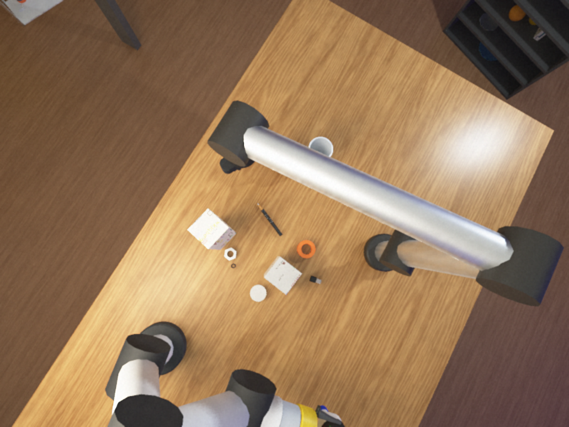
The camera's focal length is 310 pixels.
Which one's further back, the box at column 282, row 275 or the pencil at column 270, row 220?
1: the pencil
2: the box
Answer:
1
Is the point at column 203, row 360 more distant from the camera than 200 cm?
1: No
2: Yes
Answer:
1
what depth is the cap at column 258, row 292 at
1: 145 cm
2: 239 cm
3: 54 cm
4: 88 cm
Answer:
4
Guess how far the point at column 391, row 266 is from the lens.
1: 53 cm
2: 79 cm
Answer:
2
